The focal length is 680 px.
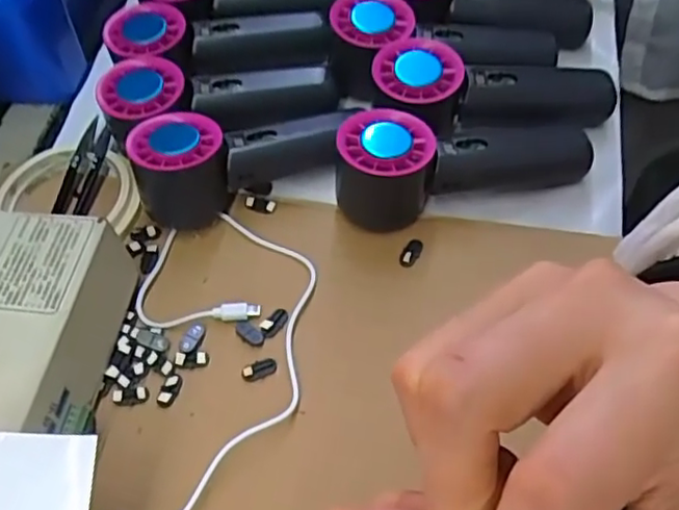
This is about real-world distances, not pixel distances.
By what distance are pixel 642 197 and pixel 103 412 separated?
85.6cm

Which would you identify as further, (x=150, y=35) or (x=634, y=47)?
(x=634, y=47)

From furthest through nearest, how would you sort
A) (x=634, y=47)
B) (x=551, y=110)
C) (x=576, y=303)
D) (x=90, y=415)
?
1. (x=634, y=47)
2. (x=551, y=110)
3. (x=90, y=415)
4. (x=576, y=303)

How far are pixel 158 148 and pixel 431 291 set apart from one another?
184 mm

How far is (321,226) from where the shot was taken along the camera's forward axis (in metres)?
0.432

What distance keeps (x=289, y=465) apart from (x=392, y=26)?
0.289 m

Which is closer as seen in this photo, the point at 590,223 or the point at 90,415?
the point at 90,415

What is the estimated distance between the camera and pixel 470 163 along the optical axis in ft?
1.349

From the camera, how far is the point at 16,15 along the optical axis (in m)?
0.436

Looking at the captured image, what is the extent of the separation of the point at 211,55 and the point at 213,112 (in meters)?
0.054

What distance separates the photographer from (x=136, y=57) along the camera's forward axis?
0.450 m

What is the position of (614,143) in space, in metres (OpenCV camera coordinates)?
(0.179, -0.073, 0.449)

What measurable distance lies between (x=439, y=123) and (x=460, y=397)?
352 millimetres

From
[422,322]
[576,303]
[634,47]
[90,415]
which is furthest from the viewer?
[634,47]

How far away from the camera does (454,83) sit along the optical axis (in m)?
0.420

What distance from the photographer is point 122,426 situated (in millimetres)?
360

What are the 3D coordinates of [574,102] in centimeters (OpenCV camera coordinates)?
(15.2, -9.9, 44.5)

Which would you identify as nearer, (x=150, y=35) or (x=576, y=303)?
(x=576, y=303)

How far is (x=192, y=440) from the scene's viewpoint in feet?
1.200

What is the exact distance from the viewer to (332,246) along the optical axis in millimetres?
426

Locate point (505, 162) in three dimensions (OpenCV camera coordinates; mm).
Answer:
(101, -56, 416)

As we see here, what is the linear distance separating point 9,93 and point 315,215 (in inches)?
10.07

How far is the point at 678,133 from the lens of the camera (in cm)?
88.0
